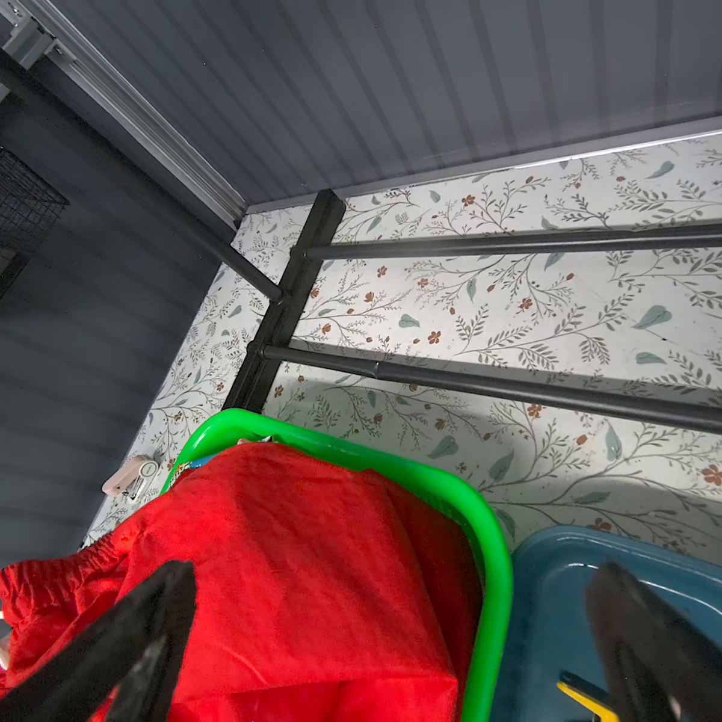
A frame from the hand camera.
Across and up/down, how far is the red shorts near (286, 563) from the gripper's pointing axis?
left by 6.1 centimetres, down by 10.4 centimetres
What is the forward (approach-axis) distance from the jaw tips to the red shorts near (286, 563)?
8.5 centimetres
